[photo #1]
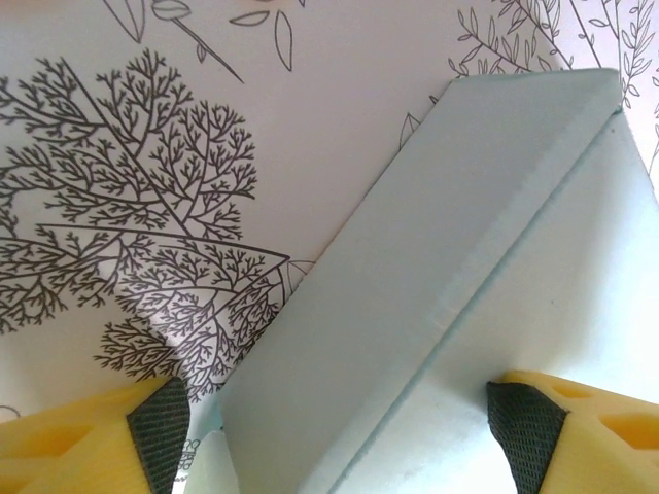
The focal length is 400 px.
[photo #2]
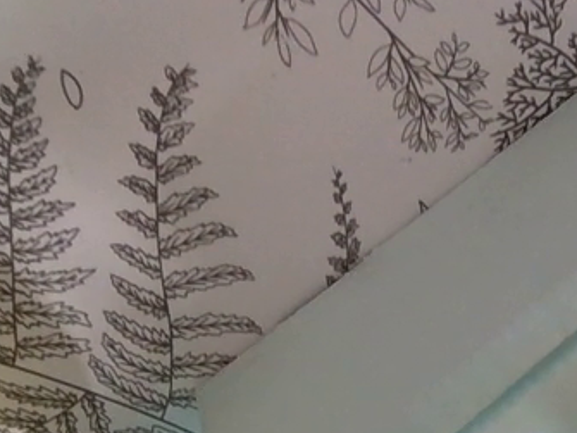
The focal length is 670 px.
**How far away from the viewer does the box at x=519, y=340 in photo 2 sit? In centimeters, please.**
7.5

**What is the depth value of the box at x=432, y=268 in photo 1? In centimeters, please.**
7.6

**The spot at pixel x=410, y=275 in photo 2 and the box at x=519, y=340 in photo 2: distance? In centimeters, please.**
2.5

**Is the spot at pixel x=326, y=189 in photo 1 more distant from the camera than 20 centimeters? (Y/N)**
N

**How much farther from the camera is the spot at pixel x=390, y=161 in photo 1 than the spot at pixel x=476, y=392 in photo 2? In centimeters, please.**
2.6

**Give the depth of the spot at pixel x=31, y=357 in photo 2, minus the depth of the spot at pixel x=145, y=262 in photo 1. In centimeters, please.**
2.1

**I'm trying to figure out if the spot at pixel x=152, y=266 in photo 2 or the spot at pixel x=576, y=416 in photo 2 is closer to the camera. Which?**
spot at pixel x=576, y=416 in photo 2

